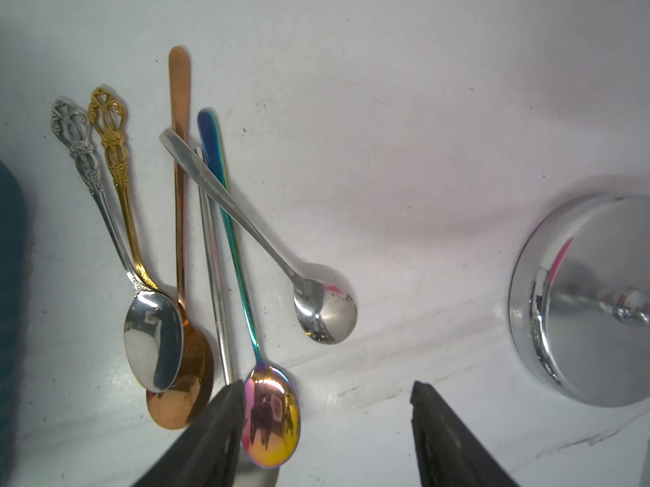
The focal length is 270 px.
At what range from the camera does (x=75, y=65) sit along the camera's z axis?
0.158 m

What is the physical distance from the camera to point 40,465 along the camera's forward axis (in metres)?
0.173

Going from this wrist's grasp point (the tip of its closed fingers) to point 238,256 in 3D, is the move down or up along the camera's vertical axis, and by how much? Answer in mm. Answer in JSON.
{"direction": "up", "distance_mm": 43}

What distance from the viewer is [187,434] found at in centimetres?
6.9

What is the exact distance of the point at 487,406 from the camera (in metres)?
0.208

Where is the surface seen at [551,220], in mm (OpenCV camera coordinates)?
(165, -16, 196)

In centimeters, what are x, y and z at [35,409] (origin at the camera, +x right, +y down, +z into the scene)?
(-17.9, 9.6, 17.0)

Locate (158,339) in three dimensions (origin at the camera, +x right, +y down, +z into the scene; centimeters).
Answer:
(-9.3, 5.0, 15.4)

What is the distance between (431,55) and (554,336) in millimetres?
197

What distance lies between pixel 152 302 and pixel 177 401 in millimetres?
56

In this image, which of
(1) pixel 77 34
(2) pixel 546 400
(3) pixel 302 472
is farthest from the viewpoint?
(2) pixel 546 400

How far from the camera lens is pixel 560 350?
188 millimetres

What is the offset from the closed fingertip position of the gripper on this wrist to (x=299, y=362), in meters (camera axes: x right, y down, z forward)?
(-0.019, 0.026, 0.092)

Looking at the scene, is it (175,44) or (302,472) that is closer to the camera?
(175,44)

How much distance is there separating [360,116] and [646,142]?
0.226 meters

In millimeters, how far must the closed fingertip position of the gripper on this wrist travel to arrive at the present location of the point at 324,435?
125

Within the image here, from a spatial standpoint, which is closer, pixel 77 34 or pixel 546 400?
pixel 77 34

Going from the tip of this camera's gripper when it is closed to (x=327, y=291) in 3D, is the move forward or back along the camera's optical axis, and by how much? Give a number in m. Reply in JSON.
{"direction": "forward", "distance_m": 0.088}

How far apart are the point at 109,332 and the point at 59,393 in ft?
0.154

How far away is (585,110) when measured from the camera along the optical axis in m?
0.198

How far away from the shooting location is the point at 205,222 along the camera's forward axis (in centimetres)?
17.1

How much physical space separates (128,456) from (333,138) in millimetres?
235

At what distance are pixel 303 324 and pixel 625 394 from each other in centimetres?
24.0

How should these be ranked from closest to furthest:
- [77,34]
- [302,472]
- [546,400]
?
1. [77,34]
2. [302,472]
3. [546,400]

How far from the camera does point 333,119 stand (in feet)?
0.580

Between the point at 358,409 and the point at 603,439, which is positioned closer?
the point at 358,409

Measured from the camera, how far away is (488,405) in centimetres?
20.8
